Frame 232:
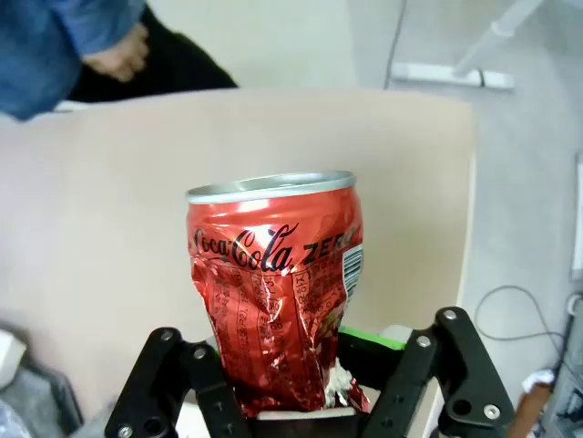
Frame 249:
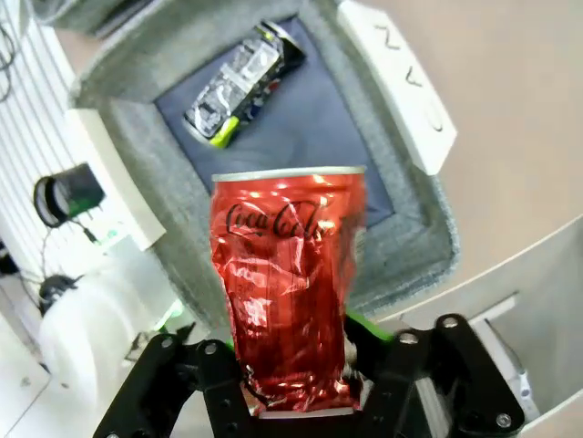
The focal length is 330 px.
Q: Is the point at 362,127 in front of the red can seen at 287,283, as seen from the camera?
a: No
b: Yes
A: a: No
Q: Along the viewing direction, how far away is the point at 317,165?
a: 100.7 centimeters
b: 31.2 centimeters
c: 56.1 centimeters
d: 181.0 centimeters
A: b: 31.2 centimeters
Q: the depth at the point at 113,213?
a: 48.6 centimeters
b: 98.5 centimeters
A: a: 48.6 centimeters
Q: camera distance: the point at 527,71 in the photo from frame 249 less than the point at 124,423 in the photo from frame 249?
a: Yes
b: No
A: b: No
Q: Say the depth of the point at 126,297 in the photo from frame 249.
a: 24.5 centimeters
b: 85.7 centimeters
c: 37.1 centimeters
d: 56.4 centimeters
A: c: 37.1 centimeters
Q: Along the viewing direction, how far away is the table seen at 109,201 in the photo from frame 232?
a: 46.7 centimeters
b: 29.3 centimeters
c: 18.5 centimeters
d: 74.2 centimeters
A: b: 29.3 centimeters
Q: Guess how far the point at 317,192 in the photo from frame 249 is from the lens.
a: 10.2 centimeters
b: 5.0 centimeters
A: a: 10.2 centimeters
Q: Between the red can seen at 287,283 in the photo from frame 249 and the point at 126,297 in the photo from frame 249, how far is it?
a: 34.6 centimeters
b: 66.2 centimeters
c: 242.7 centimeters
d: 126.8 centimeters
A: a: 34.6 centimeters
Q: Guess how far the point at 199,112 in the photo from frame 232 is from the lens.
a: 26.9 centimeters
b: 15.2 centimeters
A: a: 26.9 centimeters
